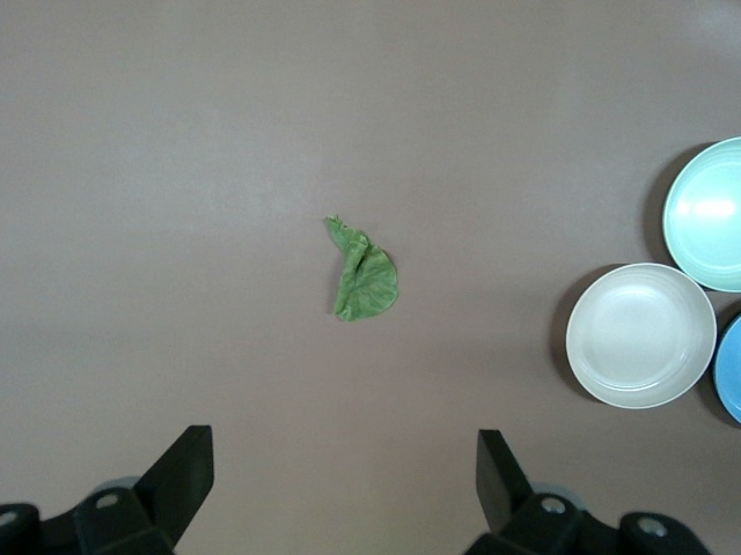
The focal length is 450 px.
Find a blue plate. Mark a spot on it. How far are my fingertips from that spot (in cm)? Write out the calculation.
Where the fingertips would meet: pixel (346, 451), depth ≈ 16.4 cm
Blue plate: pixel (703, 201), depth ≈ 58.4 cm
Forward = object depth - fingertip depth = 58.4 - 16.4 = 42.0 cm
Right of the fingertips ≈ 44.3 cm
Down from the fingertips ≈ -16.8 cm
Straight-line distance = √(forward² + right² + down²) = √(42.0² + 44.3² + (-16.8)²) = 63.3 cm
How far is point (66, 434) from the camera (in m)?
0.650
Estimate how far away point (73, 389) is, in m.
0.642
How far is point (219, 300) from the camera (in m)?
0.623
